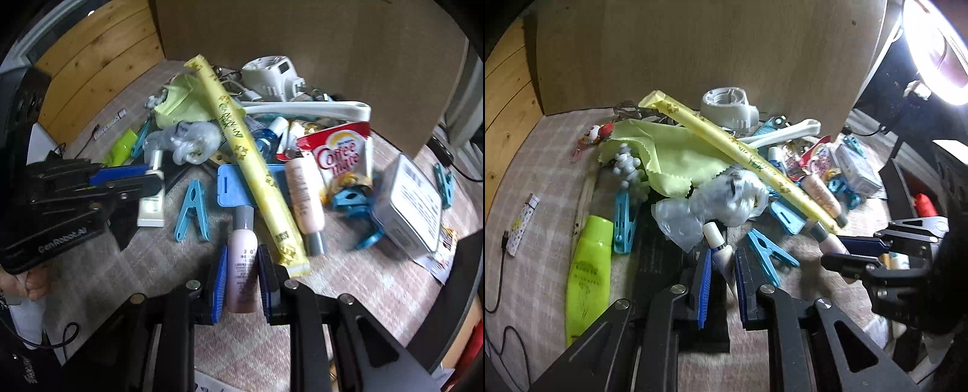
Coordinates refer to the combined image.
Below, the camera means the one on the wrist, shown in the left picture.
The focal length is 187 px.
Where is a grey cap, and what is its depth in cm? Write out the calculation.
Position in the image: (244, 218)
Opposite edges: (243, 205), (243, 228)
Size in the image = 228 - 205 = 23 px
Real size ≈ 1.5 cm
Depth = focal length · real size / size in the image = 187 · 1.5 / 23 = 12.2 cm
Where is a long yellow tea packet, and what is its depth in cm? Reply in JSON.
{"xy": [244, 157], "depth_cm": 13.8}
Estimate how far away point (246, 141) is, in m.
0.141
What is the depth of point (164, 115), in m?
0.166
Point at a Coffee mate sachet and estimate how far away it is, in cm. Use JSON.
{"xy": [341, 157], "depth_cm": 13.0}
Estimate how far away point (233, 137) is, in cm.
14.2
